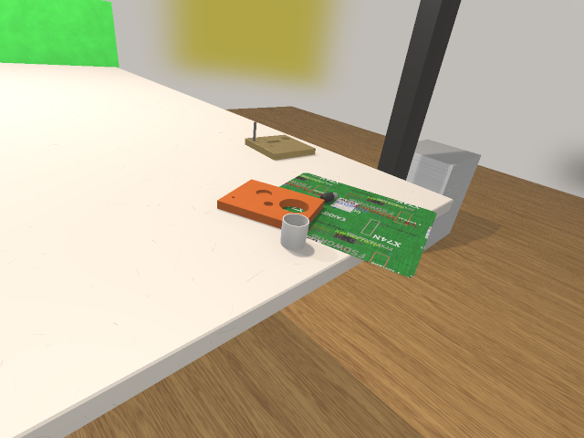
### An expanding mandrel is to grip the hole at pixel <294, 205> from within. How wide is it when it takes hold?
roughly 5.1 centimetres

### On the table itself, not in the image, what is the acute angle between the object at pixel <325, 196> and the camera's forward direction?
roughly 46°

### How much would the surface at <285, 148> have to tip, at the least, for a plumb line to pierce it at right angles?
roughly 2°

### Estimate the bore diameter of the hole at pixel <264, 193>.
roughly 2.8 centimetres

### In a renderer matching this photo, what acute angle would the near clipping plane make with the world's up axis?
roughly 28°

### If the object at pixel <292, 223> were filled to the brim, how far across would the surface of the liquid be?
roughly 3.5 centimetres

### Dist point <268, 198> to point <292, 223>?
roughly 10.2 centimetres

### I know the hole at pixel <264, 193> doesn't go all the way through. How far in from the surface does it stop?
roughly 0.5 centimetres

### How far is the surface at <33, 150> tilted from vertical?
roughly 90°

